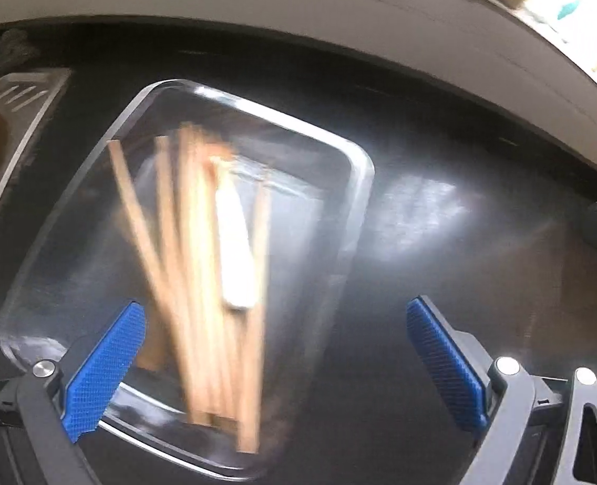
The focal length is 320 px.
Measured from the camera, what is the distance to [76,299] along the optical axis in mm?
208

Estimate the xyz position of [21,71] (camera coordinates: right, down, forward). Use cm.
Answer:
(-34.5, -20.6, 24.7)

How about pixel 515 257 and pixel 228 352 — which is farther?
pixel 515 257

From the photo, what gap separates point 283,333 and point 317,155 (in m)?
0.150

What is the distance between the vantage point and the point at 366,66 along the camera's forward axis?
0.331 m

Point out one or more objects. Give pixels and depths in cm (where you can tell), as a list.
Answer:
- white utensil (235, 247): 23.1 cm
- clear glass tray (340, 194)
- dark countertop (482, 236): 32.1 cm

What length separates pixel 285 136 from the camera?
26.3cm

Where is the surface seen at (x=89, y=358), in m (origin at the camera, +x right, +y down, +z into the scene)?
(-0.057, 0.034, 0.073)

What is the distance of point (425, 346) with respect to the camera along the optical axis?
4.29 inches

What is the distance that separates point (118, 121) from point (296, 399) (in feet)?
0.810

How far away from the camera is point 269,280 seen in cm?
25.2

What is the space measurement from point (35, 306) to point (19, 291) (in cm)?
2.4

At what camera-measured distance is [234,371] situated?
0.648 ft

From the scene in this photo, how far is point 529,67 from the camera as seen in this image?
0.289 metres

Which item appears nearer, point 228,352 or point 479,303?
point 228,352

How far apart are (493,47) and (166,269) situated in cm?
41.6

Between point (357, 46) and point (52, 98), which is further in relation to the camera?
point (357, 46)

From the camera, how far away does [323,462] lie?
8.39 inches
